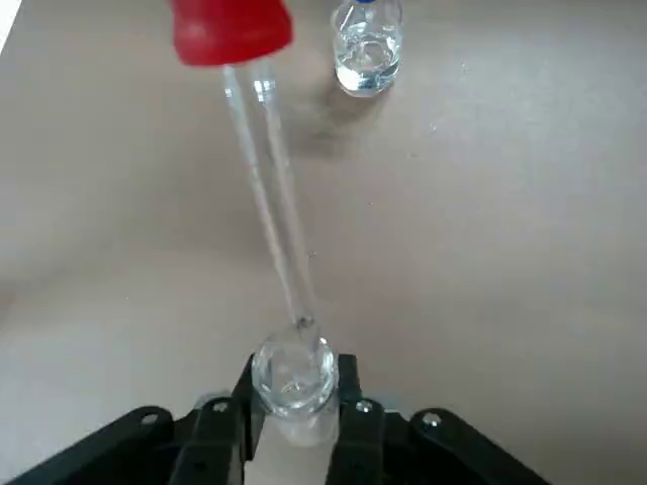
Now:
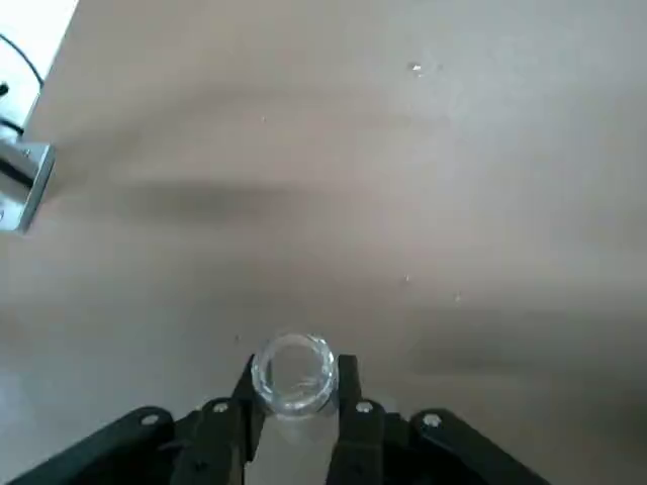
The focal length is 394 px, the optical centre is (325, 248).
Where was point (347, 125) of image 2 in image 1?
[203, 320]
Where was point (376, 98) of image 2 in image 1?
[238, 288]
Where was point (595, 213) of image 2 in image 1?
hidden
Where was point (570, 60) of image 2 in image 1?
[449, 262]
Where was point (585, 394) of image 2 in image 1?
out of view
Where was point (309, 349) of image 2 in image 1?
moved
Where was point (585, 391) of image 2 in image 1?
out of view
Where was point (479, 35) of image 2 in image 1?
[360, 217]
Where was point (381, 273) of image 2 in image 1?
out of view
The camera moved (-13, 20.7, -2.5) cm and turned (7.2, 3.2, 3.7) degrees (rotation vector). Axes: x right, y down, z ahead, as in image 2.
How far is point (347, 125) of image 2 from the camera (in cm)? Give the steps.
Same point in image 1: (203, 320)
Lens distortion: small
Corrected for the turn = (203, 320) rotated by (-7.2, -3.2, -3.7) degrees = (181, 384)
Shift in y = 384 - 125 = 259 px
Pixels from centre = 384 - 248 = 136 px
Depth = (focal length * move down - pixels from centre * move ahead) / shift = (394 * 20.7 - 136 * (-2.5)) / 259 = (8155.8 - (-340)) / 259 = 8495.8 / 259 = 32.8 cm
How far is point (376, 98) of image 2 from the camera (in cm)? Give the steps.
Same point in image 1: (238, 288)
Lens distortion: small
Corrected for the turn = (238, 288) rotated by (-7.2, -3.2, -3.7) degrees = (217, 346)
Shift in y = 346 - 98 = 248 px
Pixels from centre = 346 - 248 = 98 px
Depth = (focal length * move down - pixels from centre * move ahead) / shift = (394 * 20.7 - 98 * (-2.5)) / 248 = (8155.8 - (-245)) / 248 = 8400.8 / 248 = 33.9 cm
